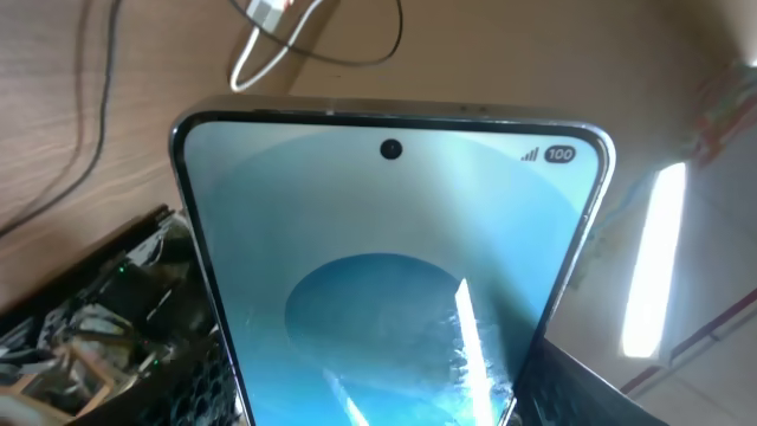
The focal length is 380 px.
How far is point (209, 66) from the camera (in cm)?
44.3
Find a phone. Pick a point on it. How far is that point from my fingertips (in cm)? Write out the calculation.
Where the fingertips would meet: pixel (375, 349), depth ≈ 9.5 cm
Phone: pixel (393, 214), depth ≈ 6.9 cm
Forward = object depth - fingertip depth = 6.9 - 9.5 = -2.6 cm
Right of the fingertips ≈ 0.3 cm
Down from the fingertips ≈ -3.4 cm
Total distance = sqrt(forward^2 + right^2 + down^2) = sqrt((-2.6)^2 + 0.3^2 + (-3.4)^2) = 4.3 cm
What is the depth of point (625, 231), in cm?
258.1
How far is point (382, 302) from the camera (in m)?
0.080
